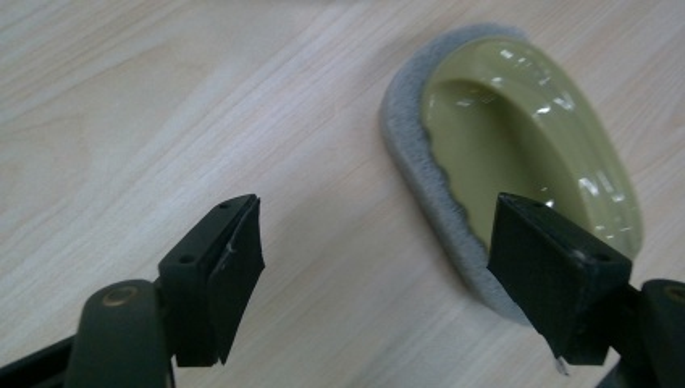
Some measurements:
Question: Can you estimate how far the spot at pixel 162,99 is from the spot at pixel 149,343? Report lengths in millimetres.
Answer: 121 millimetres

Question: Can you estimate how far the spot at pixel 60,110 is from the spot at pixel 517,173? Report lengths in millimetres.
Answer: 184 millimetres

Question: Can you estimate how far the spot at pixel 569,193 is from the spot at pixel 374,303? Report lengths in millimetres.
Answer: 91 millimetres

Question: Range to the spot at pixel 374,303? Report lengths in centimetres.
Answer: 16.1 centimetres

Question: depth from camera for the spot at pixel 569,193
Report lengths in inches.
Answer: 4.9 inches

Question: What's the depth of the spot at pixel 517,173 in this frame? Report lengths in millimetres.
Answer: 137 millimetres

